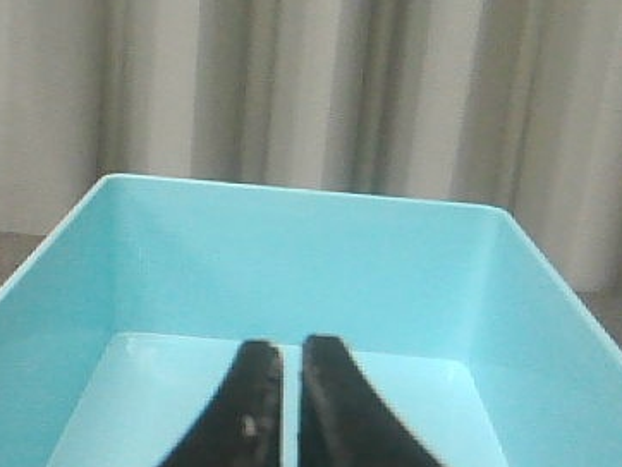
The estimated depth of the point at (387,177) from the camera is 69.5 centimetres.
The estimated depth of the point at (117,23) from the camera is 66.5 centimetres.
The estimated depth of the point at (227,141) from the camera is 68.1 centimetres.
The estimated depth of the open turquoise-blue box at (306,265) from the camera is 50.5 centimetres.
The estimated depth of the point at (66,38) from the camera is 63.9 centimetres.
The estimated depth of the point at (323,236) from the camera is 50.0 centimetres.
